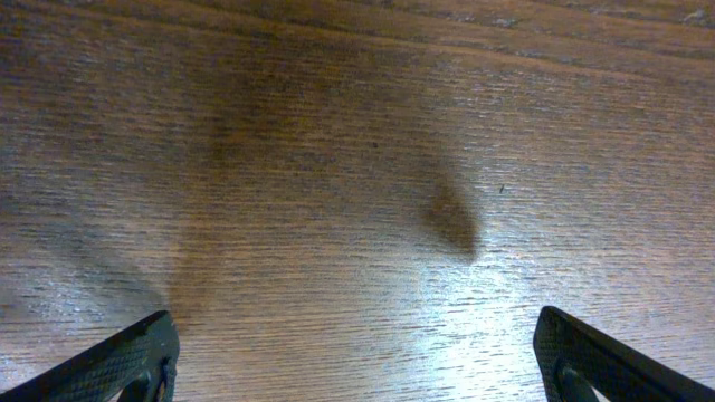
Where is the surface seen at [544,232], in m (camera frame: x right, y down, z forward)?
(0.054, 0.009, 0.105)

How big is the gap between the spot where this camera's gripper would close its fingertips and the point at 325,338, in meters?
0.015

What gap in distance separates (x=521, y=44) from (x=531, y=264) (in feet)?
0.203

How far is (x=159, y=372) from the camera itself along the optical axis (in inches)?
3.42

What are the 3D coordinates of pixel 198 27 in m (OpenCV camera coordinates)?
(-0.033, -0.035, 0.073)

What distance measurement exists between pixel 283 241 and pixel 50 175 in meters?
0.053

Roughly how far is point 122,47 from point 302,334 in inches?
3.23

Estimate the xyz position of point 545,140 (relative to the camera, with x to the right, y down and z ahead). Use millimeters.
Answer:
(49, -16, 94)

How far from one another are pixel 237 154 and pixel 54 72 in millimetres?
38

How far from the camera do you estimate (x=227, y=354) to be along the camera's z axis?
0.102 metres

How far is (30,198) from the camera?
7.9 centimetres

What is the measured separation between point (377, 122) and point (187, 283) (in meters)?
0.063

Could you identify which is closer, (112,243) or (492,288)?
(112,243)

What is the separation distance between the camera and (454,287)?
0.107 m

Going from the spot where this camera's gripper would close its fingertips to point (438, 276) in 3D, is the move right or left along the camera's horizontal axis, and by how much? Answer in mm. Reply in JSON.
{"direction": "right", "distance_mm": 24}

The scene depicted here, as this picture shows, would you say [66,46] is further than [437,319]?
No

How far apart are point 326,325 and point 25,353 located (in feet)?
0.253

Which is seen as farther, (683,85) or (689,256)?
(689,256)

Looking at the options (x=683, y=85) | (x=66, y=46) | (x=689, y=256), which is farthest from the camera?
(x=689, y=256)

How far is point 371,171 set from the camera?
0.090 meters

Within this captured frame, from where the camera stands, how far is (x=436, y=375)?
11.8 cm

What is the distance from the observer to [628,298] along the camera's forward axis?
120 millimetres

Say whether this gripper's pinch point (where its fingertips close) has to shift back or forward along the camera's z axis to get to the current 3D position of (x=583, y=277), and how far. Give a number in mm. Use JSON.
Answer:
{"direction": "forward", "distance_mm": 18}

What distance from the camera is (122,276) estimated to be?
0.292 ft

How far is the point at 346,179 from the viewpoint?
9.0 cm

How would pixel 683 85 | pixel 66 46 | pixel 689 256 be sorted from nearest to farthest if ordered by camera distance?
pixel 66 46 → pixel 683 85 → pixel 689 256

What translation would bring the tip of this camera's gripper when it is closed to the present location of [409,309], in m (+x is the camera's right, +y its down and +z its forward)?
(0.016, -0.002, 0.012)
